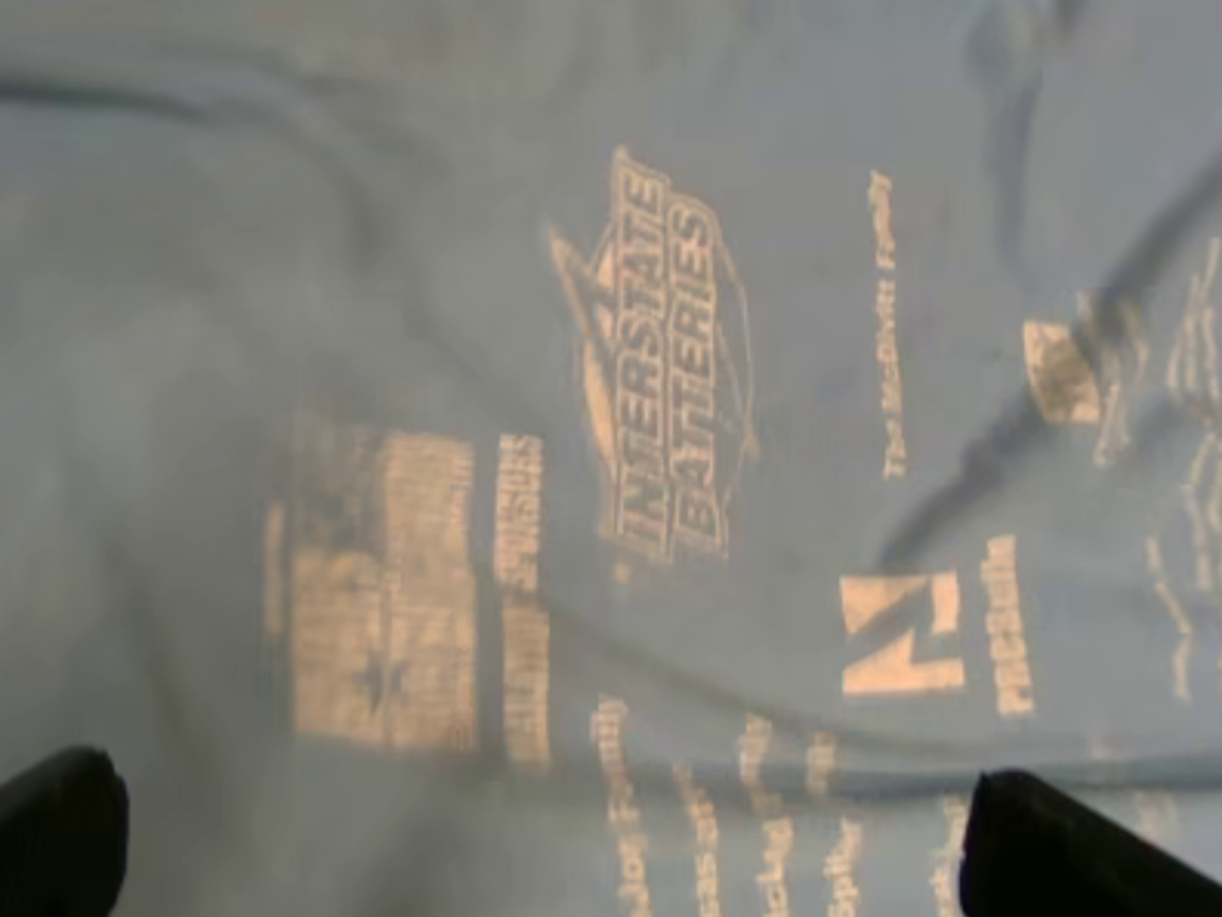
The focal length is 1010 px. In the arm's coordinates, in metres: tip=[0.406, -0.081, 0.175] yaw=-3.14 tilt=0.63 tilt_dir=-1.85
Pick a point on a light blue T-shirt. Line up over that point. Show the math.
Light blue T-shirt: pixel (581, 384)
Going straight down, the gripper lands at: (414, 668)
Offset right in the image ≈ 0.046 m
Offset up in the image ≈ 0.082 m
Image right, in the arm's axes = (cos(yaw), sin(yaw)) = (cos(-3.14), sin(-3.14)) = (-1.000, -0.002)
Image up, in the arm's axes = (-sin(yaw), cos(yaw)) = (0.002, -1.000)
Move = offset right × image right + offset up × image up = 0.046 × (-1.000, -0.002) + 0.082 × (0.002, -1.000) = (-0.046, -0.082) m
New position = tip + move = (0.406, -0.081) + (-0.046, -0.082) = (0.360, -0.163) m
Distance to move = √((-0.046)² + (-0.082)²) = 0.094 m
Lined up before the move (within 0.02 m)? 0.094 ≥ 0.02, so no
